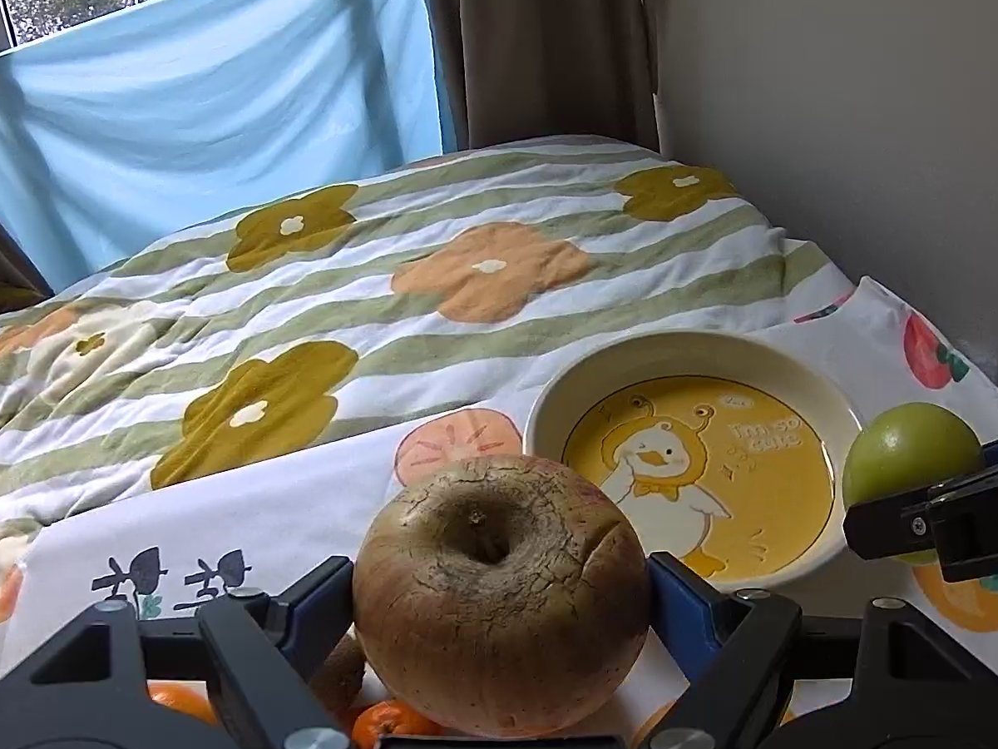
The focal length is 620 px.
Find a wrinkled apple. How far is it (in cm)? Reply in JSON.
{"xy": [501, 597], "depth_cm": 11.9}
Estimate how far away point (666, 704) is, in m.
0.257
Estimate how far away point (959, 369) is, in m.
0.337
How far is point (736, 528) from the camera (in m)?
0.315
